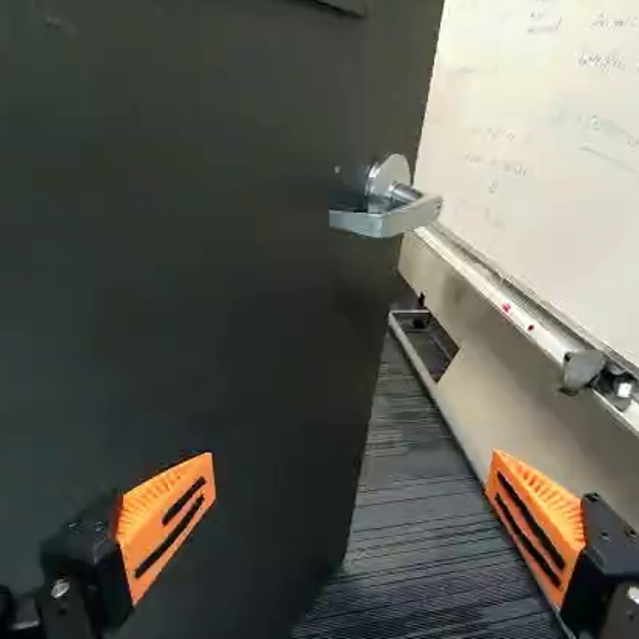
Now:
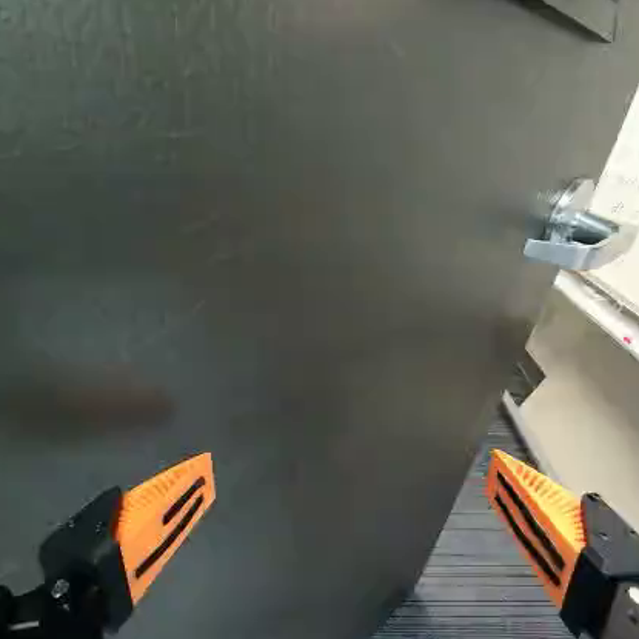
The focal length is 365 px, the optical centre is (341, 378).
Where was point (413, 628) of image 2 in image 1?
[343, 602]
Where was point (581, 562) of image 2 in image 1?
on the gripper
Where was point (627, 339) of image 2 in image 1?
[505, 307]
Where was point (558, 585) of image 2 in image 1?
on the gripper
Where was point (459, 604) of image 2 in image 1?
[387, 572]
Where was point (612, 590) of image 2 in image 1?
on the gripper
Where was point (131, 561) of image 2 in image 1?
on the gripper
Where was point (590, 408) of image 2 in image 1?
[492, 375]
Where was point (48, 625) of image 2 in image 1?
on the gripper
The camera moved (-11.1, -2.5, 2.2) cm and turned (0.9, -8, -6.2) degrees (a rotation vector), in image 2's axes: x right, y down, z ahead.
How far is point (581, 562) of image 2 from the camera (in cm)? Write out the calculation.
Match in image 1: it moves with the camera, so can't triangulate
Depth by eye ~ 11.1 cm
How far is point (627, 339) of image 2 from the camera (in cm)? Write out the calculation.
Match in image 1: (505, 307)
Lens distortion: small
Without the rotation = (505, 307) rotated by (-0.9, 8, 6.2) degrees = (577, 330)
Shift in x = 577 - 627 = -50 px
Pixels from centre = 577 - 341 = 236 px
Depth = (focal length * move right - pixels from centre * move ahead) / shift = (365 * (-11.1) - 236 * 2.2) / (-50) = (-4051.5 - 519.2) / (-50) = -4570.7 / (-50) = 91.4 cm
